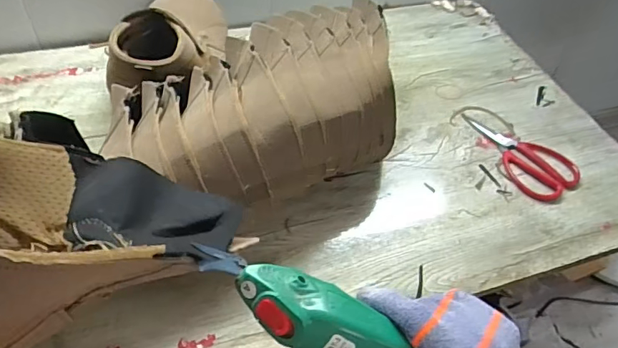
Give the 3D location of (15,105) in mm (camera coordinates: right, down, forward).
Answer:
(-442, -103, 732)

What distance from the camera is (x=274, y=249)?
598 mm

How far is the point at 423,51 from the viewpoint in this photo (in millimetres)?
926

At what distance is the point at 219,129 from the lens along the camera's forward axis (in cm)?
50.2

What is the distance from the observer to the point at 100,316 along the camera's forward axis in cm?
50.7

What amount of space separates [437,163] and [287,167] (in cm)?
27.6

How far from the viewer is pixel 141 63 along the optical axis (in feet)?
2.005

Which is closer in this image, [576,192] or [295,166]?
[295,166]

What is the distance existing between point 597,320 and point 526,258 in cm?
72.8

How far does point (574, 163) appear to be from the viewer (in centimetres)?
72.6

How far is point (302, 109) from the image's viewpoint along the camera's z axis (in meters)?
0.547

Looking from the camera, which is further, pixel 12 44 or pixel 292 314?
pixel 12 44

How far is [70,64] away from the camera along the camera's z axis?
2.650 ft

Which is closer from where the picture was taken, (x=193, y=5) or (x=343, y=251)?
(x=343, y=251)

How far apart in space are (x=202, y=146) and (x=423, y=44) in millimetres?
607

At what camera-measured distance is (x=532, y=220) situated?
0.662 meters

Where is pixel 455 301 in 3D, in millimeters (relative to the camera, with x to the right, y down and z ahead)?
(100, 86, 331)

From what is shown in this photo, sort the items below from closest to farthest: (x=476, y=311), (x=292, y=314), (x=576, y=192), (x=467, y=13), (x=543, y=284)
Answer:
(x=292, y=314) → (x=476, y=311) → (x=576, y=192) → (x=467, y=13) → (x=543, y=284)

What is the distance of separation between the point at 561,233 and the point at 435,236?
170 millimetres

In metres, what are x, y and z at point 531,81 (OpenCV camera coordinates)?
(0.402, -0.168, 0.881)

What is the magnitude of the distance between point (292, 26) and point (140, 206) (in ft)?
1.170

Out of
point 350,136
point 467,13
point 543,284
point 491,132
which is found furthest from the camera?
point 543,284

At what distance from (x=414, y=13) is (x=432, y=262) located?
0.616 metres
